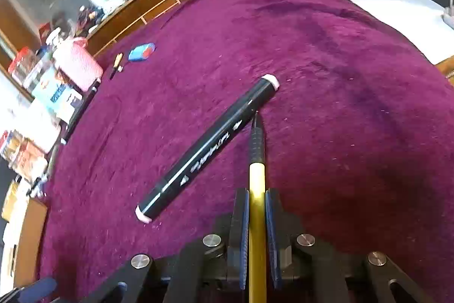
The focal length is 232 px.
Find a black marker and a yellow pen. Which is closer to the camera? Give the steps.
Black marker: pixel (209, 149), depth ≈ 15.9 cm
Yellow pen: pixel (257, 214), depth ≈ 11.3 cm
Compare the depths: 11.3 < 15.9
Closer: yellow pen
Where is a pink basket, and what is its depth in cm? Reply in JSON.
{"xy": [79, 62], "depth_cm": 42.3}
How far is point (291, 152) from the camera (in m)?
0.14
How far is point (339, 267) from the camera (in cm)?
6.3
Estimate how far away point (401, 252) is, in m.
0.08
